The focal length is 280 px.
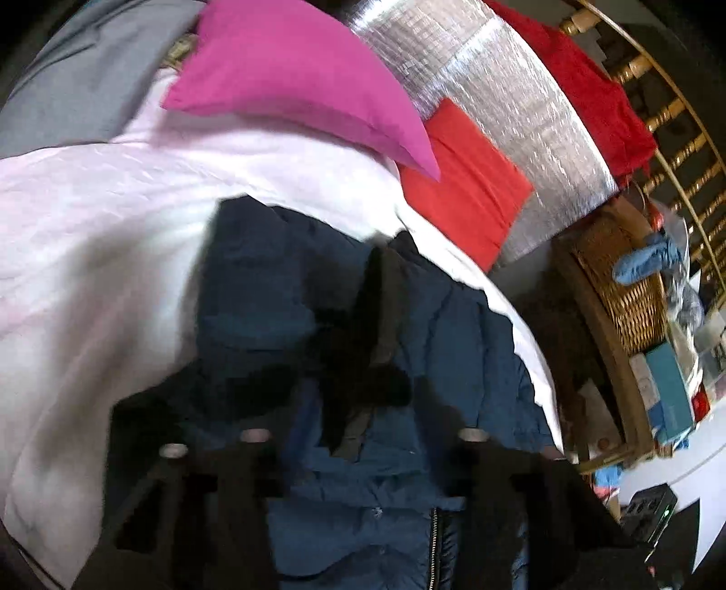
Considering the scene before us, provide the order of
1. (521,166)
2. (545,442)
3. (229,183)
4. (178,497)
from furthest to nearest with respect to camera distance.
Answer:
(521,166)
(545,442)
(229,183)
(178,497)

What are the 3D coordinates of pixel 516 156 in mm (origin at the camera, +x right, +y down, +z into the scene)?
(479, -479, 671)

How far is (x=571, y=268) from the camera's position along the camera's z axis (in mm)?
736

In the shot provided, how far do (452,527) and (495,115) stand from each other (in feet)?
3.018

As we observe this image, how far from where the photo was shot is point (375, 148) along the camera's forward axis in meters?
0.340

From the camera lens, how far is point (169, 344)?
14.0 centimetres

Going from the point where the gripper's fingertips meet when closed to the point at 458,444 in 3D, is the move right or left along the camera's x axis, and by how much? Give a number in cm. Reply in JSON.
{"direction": "right", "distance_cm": 2.8}

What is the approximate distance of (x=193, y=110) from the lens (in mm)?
152

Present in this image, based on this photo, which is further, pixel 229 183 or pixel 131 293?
pixel 229 183

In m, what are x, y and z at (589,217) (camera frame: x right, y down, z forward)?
(0.794, -0.327, 0.691)

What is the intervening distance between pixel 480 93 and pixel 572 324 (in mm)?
898

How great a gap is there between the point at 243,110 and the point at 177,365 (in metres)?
0.216

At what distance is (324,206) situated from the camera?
1.066ft

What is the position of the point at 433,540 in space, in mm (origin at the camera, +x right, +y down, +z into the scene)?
(58, 187, 165)

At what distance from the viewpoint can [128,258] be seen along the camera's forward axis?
141mm

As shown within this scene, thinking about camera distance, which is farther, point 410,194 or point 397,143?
point 410,194

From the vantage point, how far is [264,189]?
28.6 cm

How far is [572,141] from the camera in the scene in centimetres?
56.1

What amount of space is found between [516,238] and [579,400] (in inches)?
24.90

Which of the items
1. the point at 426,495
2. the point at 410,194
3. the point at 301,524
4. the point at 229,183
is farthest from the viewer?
the point at 410,194

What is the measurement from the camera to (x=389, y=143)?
1.042 feet

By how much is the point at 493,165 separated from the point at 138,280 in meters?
0.836

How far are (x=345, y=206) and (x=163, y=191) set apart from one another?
0.728ft

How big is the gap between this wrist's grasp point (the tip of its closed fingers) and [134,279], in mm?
161

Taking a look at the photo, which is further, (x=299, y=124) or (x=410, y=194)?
(x=410, y=194)

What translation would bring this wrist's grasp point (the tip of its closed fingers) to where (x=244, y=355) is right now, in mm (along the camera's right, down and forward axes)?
(-63, -11, 9)

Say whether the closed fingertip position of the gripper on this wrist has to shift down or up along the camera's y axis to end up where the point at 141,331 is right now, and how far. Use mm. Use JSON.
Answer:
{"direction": "up", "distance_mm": 22}
